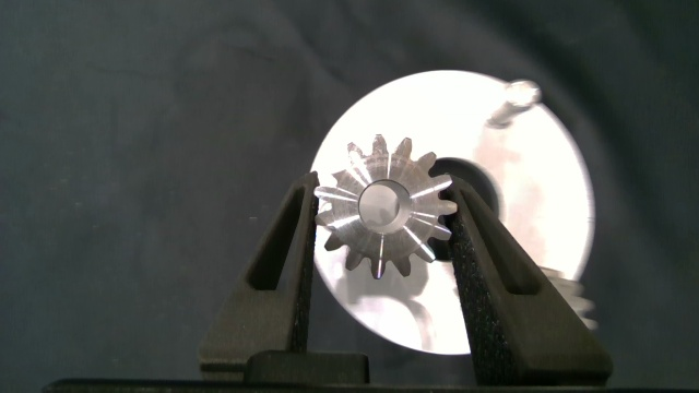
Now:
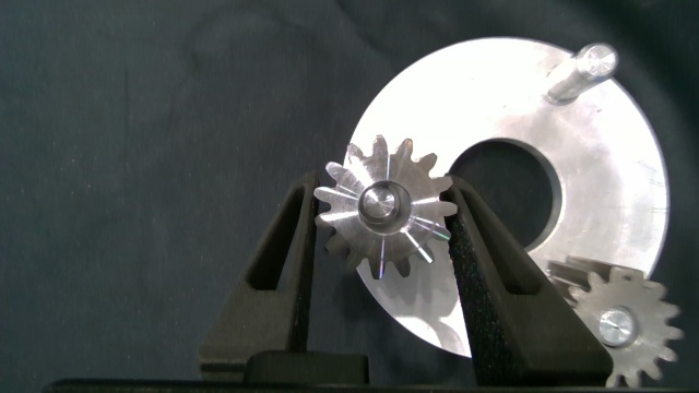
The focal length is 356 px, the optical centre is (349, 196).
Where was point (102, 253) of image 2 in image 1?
[90, 265]
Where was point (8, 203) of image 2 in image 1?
[1, 220]
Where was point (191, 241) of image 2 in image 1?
[173, 253]
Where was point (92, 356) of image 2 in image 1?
[80, 360]
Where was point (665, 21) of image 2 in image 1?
[587, 56]
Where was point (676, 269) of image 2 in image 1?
[601, 270]
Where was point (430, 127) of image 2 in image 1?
hidden
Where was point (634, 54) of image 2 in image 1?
[562, 83]
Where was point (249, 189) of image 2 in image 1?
[226, 205]
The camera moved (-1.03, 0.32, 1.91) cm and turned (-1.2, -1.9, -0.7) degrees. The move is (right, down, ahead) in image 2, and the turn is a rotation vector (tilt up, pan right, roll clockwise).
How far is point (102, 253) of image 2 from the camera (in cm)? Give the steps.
Match in image 1: (90, 265)
Lens distortion: small
With the camera's turn undone = (90, 265) rotated by (1.2, 1.9, 0.7) degrees = (108, 253)
Parallax in x = 108 - 102 = 6 px, too small to triangulate
Estimated depth ~ 15.7 cm
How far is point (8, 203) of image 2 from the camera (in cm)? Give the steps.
Match in image 1: (1, 220)
Lens distortion: small
With the camera's turn undone = (1, 220) rotated by (1.2, 1.9, 0.7) degrees = (24, 208)
Parallax in x = 24 - 8 = 16 px
Pixels from centre = 24 - 349 = -325 px
Depth = (focal length * move right - pixels from centre * move ahead) / parallax = (356 * (-1.03) - (-325) * 1.91) / 16 = (-366.68 - (-620.75)) / 16 = 254.07 / 16 = 15.9 cm
